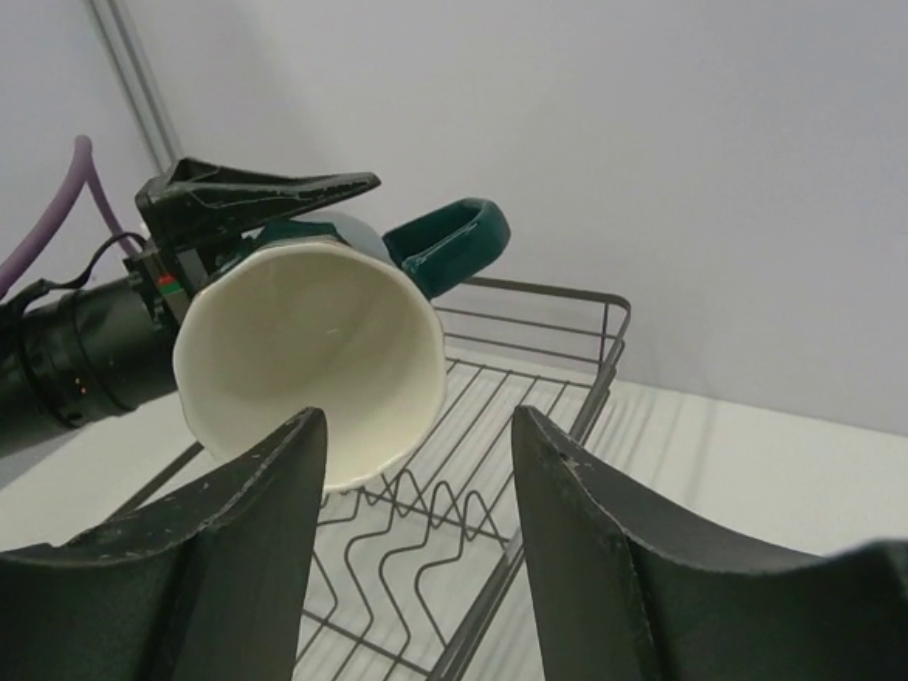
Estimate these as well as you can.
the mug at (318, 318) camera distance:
0.206m
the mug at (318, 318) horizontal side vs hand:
left
